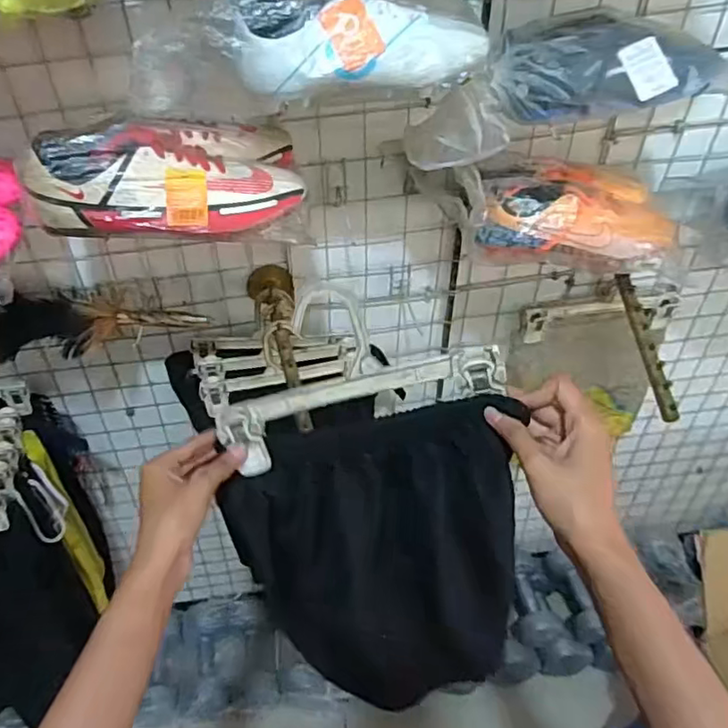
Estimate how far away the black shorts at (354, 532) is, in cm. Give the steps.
Opposite edges: (385, 415), (383, 710)
Actual size ≈ 27.9 cm
Size in pixels = √((385 - 383)² + (710 - 415)²) = 295 px
Focal length ≈ 590 px
Depth = focal length × actual size / size in pixels = 590 × 27.9 / 295 = 55.8 cm
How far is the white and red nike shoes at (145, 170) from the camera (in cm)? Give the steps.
Opposite edges: (20, 177), (301, 177)
Actual size ≈ 29.3 cm
Size in pixels = 301 - 20 = 281 px
Depth = focal length × actual size / size in pixels = 590 × 29.3 / 281 = 61.5 cm
